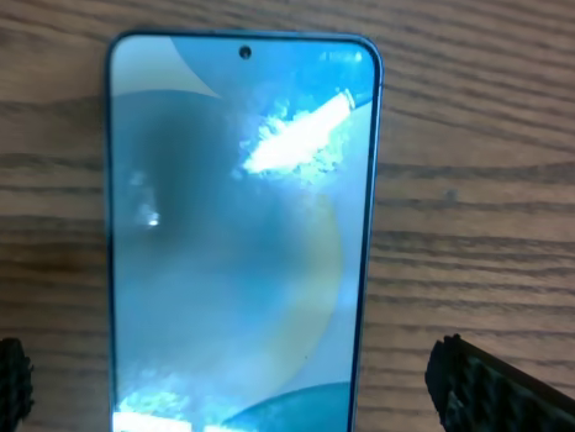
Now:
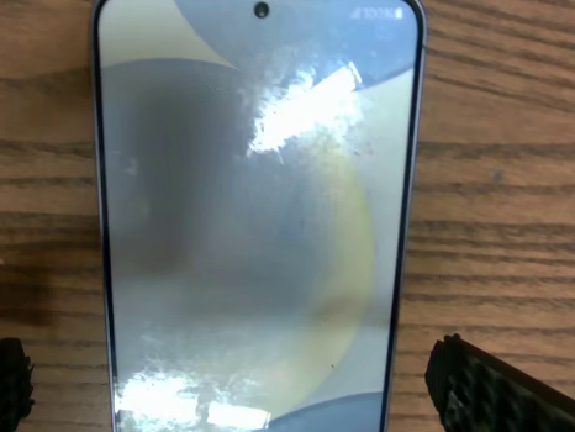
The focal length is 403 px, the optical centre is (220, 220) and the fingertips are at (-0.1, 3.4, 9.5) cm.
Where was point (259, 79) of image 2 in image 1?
[243, 109]
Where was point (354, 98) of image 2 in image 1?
[323, 125]
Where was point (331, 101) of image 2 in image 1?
[303, 128]
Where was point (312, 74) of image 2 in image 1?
[287, 105]
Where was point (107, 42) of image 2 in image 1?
[118, 76]
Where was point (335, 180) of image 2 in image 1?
[306, 193]
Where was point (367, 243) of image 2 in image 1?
[334, 249]
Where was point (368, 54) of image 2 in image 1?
[333, 90]
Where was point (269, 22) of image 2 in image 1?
[251, 62]
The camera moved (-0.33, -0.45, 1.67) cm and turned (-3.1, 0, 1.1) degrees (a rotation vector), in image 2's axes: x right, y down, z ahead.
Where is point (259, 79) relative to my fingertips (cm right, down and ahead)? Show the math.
Same point in image 1: (243, 109)
Lens distortion: small
Without the rotation = (243, 109) rotated by (3.1, 0, -1.1) degrees = (241, 85)
Shift in x = 241 - 259 = -18 px
Pixels from centre = 241 - 220 = 21 px
Depth = (focal length * move right - pixels from centre * move ahead) / shift = (403 * (-0.33) - 21 * 1.67) / (-18) = (-132.99 - 35.07) / (-18) = -168.06 / (-18) = 9.3 cm
Right of the camera = (x - centre x) * depth / focal length = (259 - 220) * 9.3 / 403 = 0.9 cm
Down from the camera = (y - centre y) * depth / focal length = (79 - 220) * 9.3 / 403 = -3.3 cm
Offset = (right, down, depth) - fingertips = (0.9, -3.3, 9.3) - (-0.1, 3.4, 9.5) = (1.0, -6.7, -0.2) cm
Between the fingers? no
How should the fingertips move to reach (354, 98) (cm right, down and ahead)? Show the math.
Same point in image 1: (323, 125)
Lens distortion: small
Without the rotation = (323, 125) rotated by (3.1, 0, -1.1) degrees = (322, 100)
Shift in x = 322 - 354 = -32 px
Pixels from centre = 322 - 220 = 102 px
Depth = (focal length * move right - pixels from centre * move ahead) / shift = (403 * (-0.33) - 102 * 1.67) / (-32) = (-132.99 - 170.34) / (-32) = -303.33 / (-32) = 9.5 cm
Right of the camera = (x - centre x) * depth / focal length = (354 - 220) * 9.5 / 403 = 3.2 cm
Down from the camera = (y - centre y) * depth / focal length = (98 - 220) * 9.5 / 403 = -2.9 cm
Offset = (right, down, depth) - fingertips = (3.2, -2.9, 9.5) - (-0.1, 3.4, 9.5) = (3.3, -6.3, 0.0) cm
Between the fingers? no
